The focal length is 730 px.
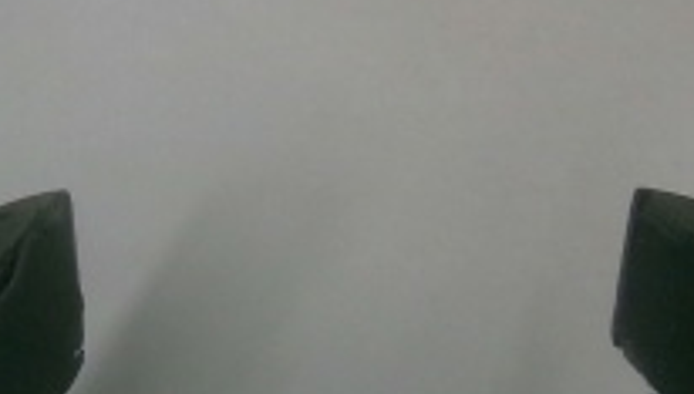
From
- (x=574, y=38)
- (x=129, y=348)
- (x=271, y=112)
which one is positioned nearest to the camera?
(x=129, y=348)

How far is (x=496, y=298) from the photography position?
164 millimetres

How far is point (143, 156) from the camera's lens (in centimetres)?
15.0

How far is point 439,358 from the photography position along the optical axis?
0.155 metres

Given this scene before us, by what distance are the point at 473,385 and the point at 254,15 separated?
0.096 meters

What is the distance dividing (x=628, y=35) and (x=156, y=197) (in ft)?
0.435

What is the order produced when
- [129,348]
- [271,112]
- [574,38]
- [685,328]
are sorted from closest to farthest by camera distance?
[685,328]
[129,348]
[271,112]
[574,38]

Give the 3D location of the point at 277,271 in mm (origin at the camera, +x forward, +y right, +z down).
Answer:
(151, -15, 15)

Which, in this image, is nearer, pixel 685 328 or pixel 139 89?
pixel 685 328

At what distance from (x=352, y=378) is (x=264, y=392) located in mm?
18

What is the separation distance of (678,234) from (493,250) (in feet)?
0.297

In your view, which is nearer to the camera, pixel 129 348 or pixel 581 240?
pixel 129 348

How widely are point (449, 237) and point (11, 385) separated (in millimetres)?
108

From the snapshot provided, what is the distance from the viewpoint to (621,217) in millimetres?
181

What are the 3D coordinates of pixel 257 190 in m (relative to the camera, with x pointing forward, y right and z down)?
(0.155, -0.019, -0.001)

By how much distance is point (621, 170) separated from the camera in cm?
18.6

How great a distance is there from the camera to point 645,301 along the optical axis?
84mm

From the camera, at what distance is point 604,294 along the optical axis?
17.2cm

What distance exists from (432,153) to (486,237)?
23 mm

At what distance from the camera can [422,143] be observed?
0.563 ft

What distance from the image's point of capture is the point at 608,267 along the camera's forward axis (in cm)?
17.5

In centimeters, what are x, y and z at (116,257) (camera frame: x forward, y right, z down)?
(14.2, -4.6, 1.2)

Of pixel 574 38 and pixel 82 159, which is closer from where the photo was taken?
pixel 82 159
